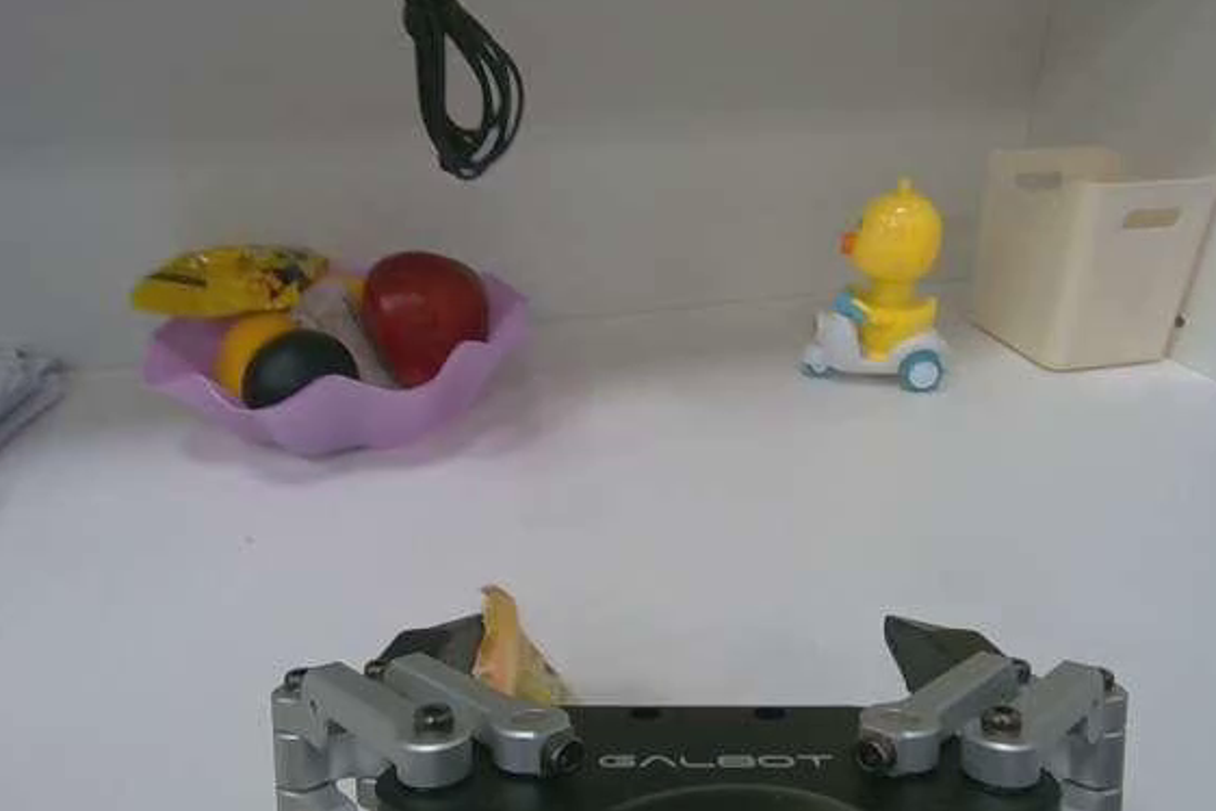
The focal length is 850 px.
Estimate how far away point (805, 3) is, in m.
0.590
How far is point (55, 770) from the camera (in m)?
0.279
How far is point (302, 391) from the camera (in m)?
0.411
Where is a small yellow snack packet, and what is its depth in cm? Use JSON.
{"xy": [256, 278], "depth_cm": 49.3}
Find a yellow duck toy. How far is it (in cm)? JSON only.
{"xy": [878, 328], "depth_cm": 51.3}
